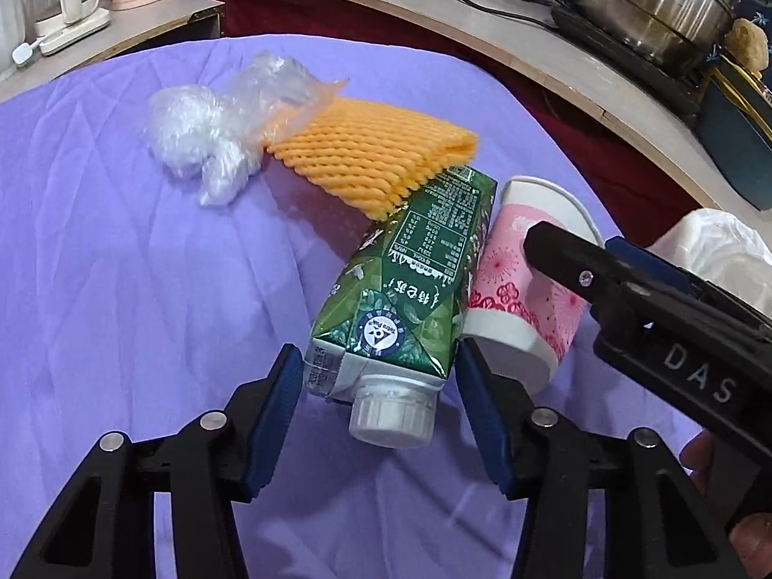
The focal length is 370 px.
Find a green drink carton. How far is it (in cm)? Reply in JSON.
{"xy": [405, 284], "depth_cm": 11.7}
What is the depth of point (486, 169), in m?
0.25
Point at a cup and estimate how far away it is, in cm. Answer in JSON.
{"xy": [518, 284], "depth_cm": 13.7}
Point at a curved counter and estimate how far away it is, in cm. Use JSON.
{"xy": [583, 76], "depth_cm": 35.2}
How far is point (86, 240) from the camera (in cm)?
15.9
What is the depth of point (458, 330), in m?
0.12
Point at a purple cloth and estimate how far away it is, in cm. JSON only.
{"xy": [79, 284], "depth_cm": 14.5}
